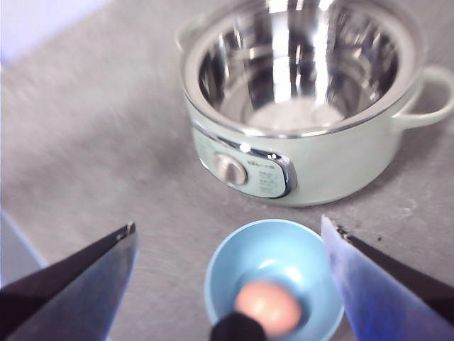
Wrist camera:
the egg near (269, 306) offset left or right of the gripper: right by 3.3 cm
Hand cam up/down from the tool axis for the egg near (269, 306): down
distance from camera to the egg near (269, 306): 29.0 cm
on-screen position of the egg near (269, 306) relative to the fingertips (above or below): below
